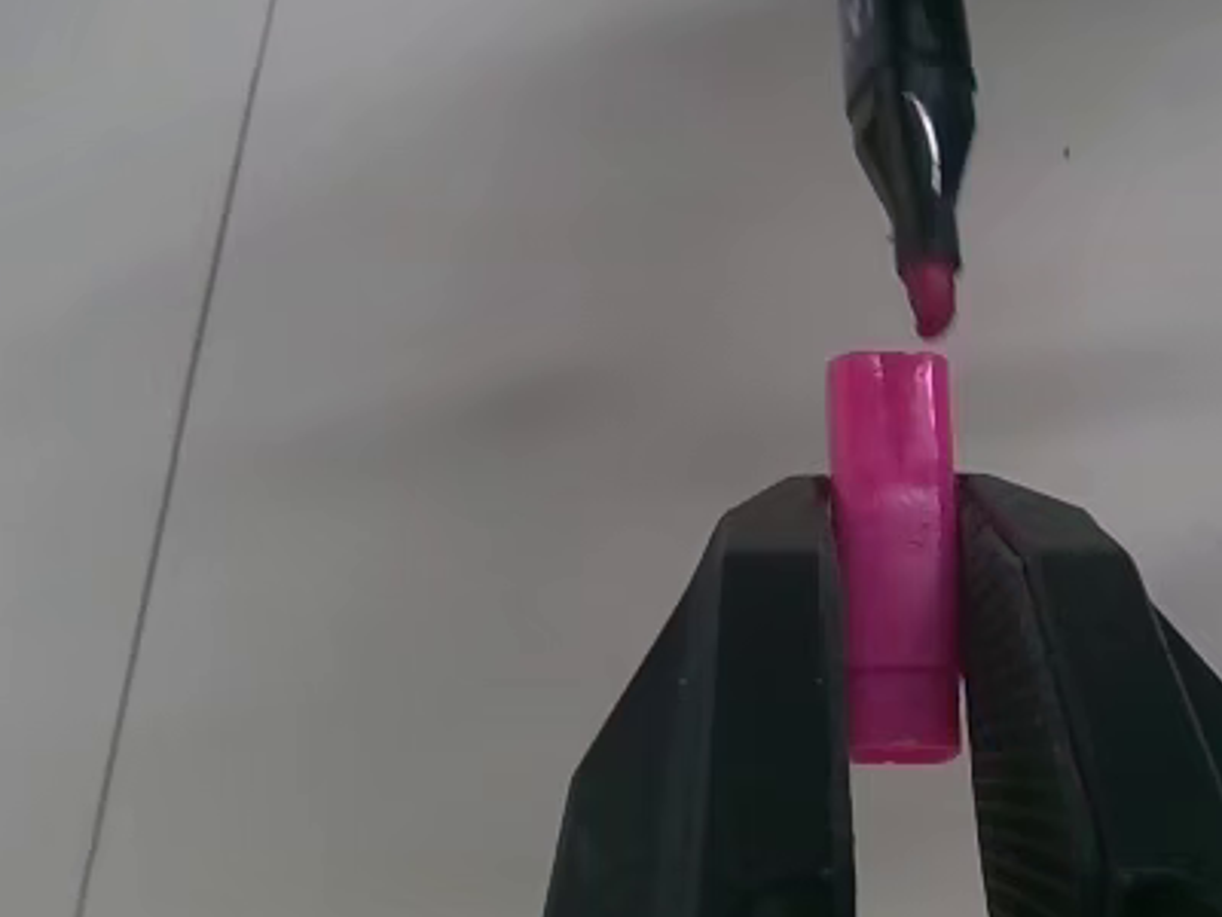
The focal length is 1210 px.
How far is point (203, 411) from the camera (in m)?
0.224
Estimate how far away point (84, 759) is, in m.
0.196
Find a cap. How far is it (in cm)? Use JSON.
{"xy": [893, 548], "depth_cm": 9.4}
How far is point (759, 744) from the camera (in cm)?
6.4
